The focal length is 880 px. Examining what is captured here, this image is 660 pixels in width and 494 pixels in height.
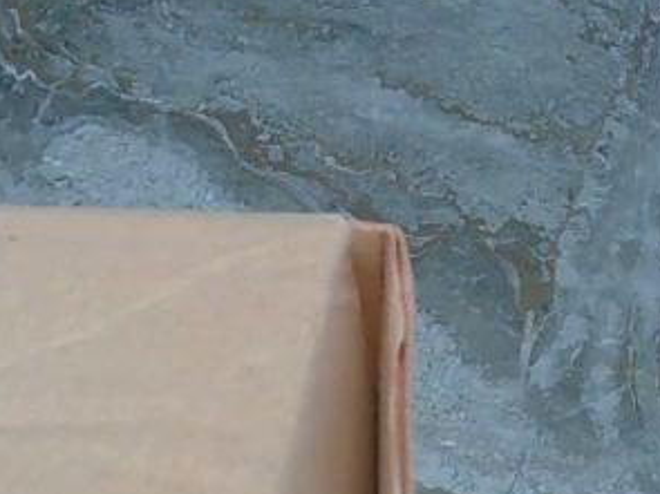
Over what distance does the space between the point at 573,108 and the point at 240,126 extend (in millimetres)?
108

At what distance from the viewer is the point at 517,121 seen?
11.33 inches

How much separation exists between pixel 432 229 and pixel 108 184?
0.341 ft

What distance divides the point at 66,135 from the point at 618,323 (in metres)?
0.185

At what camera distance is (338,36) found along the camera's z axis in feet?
0.976

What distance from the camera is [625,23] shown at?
0.976 feet

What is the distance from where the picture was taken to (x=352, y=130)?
0.944ft

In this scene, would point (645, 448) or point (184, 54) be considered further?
point (184, 54)

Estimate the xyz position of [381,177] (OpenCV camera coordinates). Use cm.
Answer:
(1.6, -2.2, 28.3)

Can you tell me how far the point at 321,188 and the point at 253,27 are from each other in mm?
60

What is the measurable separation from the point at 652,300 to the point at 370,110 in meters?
0.108

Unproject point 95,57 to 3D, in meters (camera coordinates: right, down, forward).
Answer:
(-0.077, -0.062, 0.297)

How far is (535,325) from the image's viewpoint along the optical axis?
268 mm

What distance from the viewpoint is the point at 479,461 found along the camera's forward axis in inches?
10.07

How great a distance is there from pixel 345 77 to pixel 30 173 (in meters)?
0.106

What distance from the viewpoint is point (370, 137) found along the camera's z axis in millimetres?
287

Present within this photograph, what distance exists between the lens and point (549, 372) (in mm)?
263

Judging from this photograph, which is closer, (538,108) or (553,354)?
(553,354)

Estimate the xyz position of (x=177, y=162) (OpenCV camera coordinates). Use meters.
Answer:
(-0.048, -0.027, 0.285)

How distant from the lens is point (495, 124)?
0.944ft

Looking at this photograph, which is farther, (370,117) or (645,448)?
(370,117)
